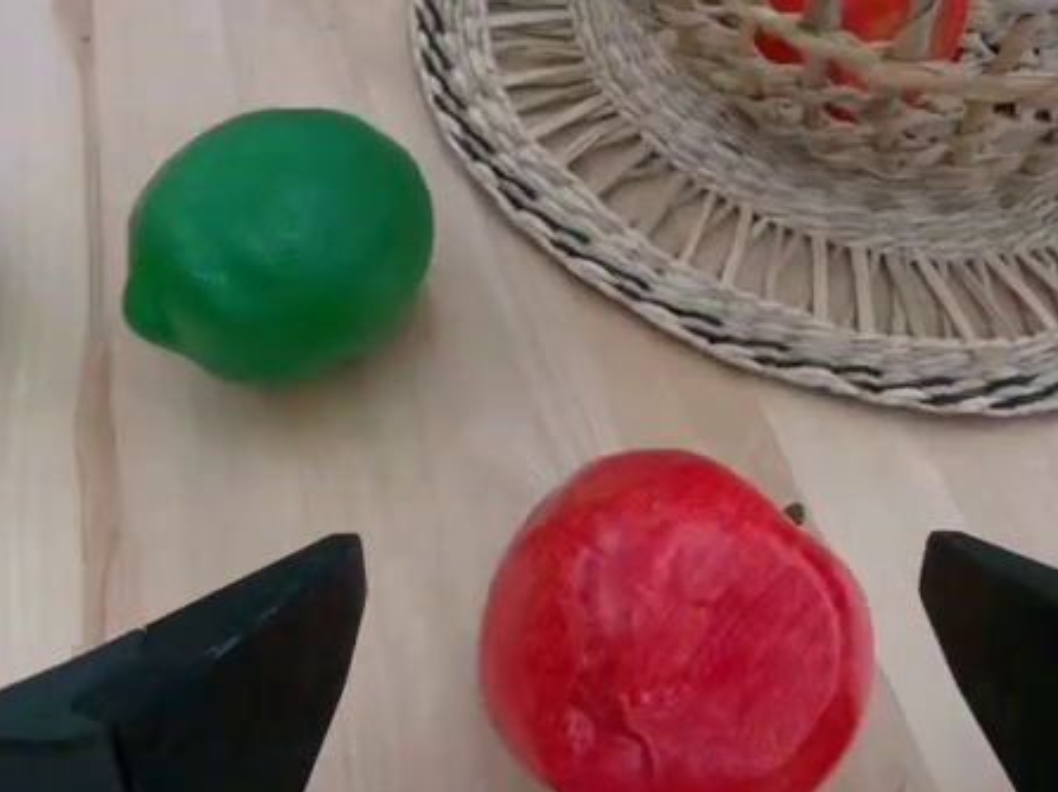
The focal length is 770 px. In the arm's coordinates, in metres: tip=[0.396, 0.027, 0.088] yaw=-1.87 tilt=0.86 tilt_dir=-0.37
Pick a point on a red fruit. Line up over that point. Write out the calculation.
Red fruit: pixel (677, 665)
Spot straight below the gripper: (617, 605)
Gap right in the image: about 0.010 m
Gap up in the image: about -0.009 m
Image right, in the arm's axes = (cos(yaw), sin(yaw)) = (cos(-1.87), sin(-1.87)) = (-0.295, -0.956)
Image up, in the arm's axes = (-sin(yaw), cos(yaw)) = (0.956, -0.295)
Move = gap right * image right + gap up * image up = 0.010 * (-0.295, -0.956) + (-0.009) * (0.956, -0.295) = (-0.012, -0.007) m
New position = tip + move = (0.396, 0.027) + (-0.012, -0.007) = (0.384, 0.020) m
Distance to move = sqrt((-0.012)^2 + (-0.007)^2) = 0.014 m
Already lined up (within 0.02 m)? 0.014 < 0.02, so yes
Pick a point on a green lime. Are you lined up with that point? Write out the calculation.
Green lime: pixel (283, 214)
Spot straight below the gripper: (617, 605)
Gap right in the image: about -0.077 m
Gap up in the image: about 0.099 m
Image right, in the arm's axes = (cos(yaw), sin(yaw)) = (cos(-1.87), sin(-1.87)) = (-0.295, -0.956)
Image up, in the arm's axes = (-sin(yaw), cos(yaw)) = (0.956, -0.295)
Move = gap right * image right + gap up * image up = -0.077 * (-0.295, -0.956) + 0.099 * (0.956, -0.295) = (0.117, 0.044) m
New position = tip + move = (0.396, 0.027) + (0.117, 0.044) = (0.513, 0.071) m
Distance to move = sqrt(0.117^2 + 0.044^2) = 0.125 m
Lined up (within 0.02 m)? 0.125 >= 0.02, so no
